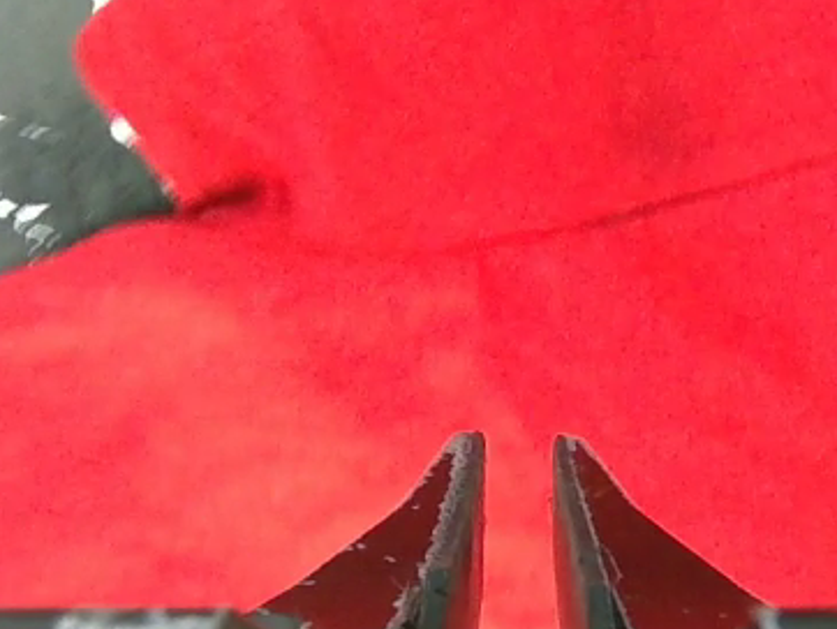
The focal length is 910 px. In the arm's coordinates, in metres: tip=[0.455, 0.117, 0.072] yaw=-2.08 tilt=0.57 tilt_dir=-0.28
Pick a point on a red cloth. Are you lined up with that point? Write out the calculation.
Red cloth: pixel (738, 132)
Where the gripper would land: (554, 344)
Gap right in the picture ~ 0.038 m
Gap up in the picture ~ 0.047 m
Picture right, in the arm's axes = (cos(yaw), sin(yaw)) = (cos(-2.08), sin(-2.08)) = (-0.487, -0.873)
Picture up, in the arm's axes = (-sin(yaw), cos(yaw)) = (0.873, -0.487)
Move = gap right * picture right + gap up * picture up = 0.038 * (-0.487, -0.873) + 0.047 * (0.873, -0.487) = (0.023, -0.056) m
Goal = tip + move = (0.455, 0.117) + (0.023, -0.056) = (0.478, 0.061) m
Distance to move = sqrt(0.023**2 + (-0.056)**2) = 0.061 m
Lined up (within 0.02 m)? 0.061 >= 0.02, so no
